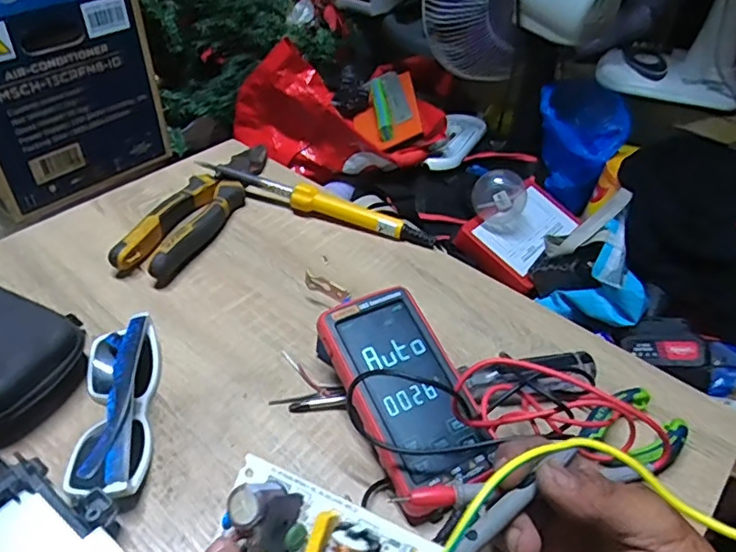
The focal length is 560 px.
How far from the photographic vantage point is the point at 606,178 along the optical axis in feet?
3.329

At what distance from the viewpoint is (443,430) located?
0.368 metres

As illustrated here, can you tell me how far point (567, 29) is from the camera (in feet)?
2.917

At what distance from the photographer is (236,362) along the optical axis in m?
0.439

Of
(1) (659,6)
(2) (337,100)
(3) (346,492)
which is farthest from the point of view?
(2) (337,100)

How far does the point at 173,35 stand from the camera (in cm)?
102.3

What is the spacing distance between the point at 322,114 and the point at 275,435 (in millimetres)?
699

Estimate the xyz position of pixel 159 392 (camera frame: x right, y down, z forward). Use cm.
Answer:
(-15.4, 8.6, 41.6)

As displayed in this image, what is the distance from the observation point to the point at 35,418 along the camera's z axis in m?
0.397

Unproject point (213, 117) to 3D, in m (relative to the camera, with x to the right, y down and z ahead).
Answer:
(-0.305, -0.314, 1.113)

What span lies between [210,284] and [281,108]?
0.600 meters

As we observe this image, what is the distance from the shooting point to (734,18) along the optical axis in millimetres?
946

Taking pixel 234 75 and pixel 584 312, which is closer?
pixel 584 312

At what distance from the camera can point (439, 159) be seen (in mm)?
1092

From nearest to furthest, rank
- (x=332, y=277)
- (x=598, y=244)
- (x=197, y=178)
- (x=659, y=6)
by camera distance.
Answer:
1. (x=332, y=277)
2. (x=197, y=178)
3. (x=598, y=244)
4. (x=659, y=6)

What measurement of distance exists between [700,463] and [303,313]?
1.033ft

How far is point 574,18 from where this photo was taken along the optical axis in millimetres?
886

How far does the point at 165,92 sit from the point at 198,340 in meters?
0.811

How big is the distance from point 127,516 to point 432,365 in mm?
216

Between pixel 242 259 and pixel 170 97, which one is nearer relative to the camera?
pixel 242 259

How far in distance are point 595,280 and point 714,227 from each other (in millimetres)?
196

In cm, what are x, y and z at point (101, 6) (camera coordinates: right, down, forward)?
(-36.3, -36.7, 76.9)

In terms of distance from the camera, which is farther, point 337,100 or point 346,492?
point 337,100
